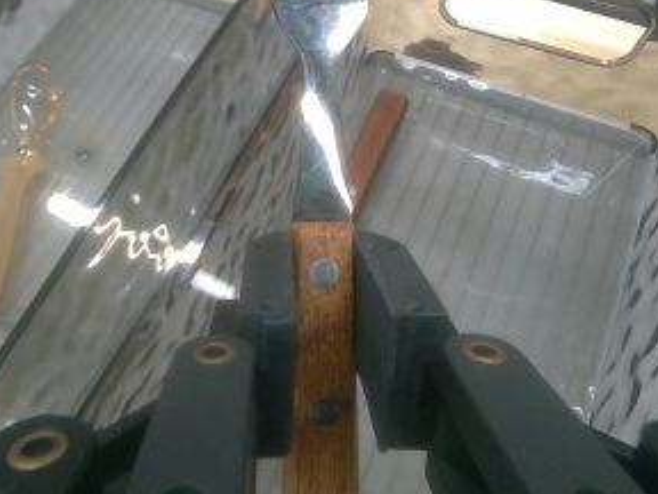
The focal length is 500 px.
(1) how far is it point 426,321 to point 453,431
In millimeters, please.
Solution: ~15 mm
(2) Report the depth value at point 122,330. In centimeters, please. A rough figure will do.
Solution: ~20 cm
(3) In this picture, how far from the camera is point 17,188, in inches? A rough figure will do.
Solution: ~9 in
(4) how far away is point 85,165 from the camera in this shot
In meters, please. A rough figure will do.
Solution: ~0.25 m
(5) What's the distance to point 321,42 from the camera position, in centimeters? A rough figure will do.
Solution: ~10 cm
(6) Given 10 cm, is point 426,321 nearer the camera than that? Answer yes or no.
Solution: Yes
